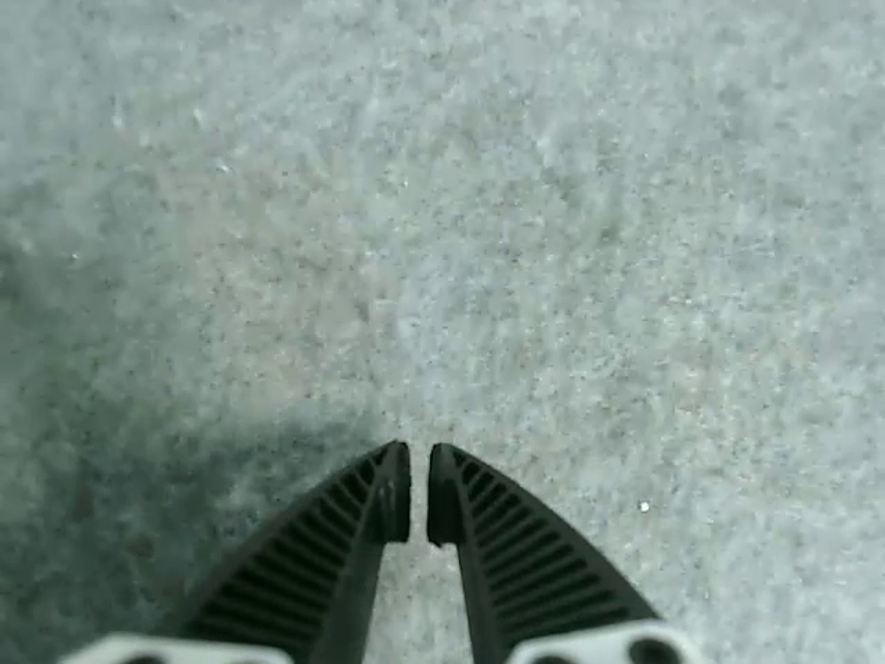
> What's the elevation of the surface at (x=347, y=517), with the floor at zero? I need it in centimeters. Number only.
4.6
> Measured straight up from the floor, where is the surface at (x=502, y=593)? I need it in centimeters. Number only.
6.1
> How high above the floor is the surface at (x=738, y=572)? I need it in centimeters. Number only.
0.0
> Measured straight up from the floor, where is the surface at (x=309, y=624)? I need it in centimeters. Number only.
6.3
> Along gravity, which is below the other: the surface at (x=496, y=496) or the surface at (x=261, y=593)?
surface at (x=496, y=496)
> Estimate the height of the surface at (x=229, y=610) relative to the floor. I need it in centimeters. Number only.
6.5
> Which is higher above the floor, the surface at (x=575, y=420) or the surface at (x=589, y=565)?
surface at (x=589, y=565)
